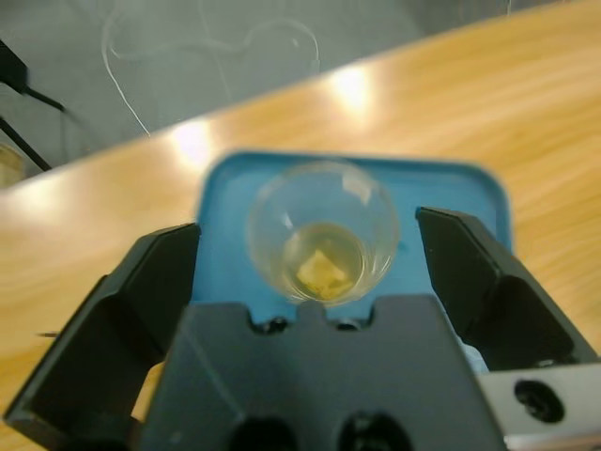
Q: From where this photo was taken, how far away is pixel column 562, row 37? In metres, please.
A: approximately 0.259 m
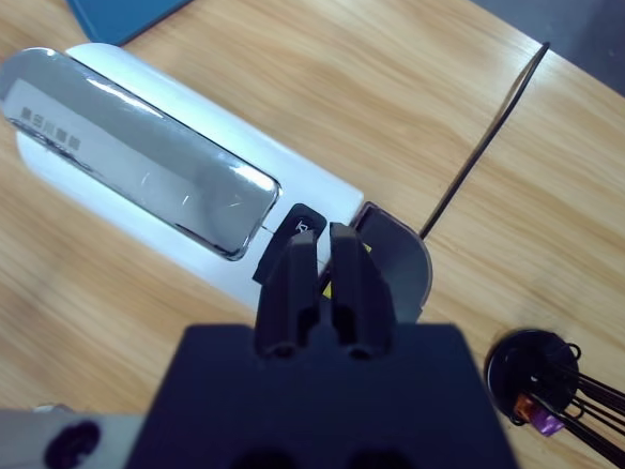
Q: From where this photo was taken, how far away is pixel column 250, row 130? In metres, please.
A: approximately 0.191 m
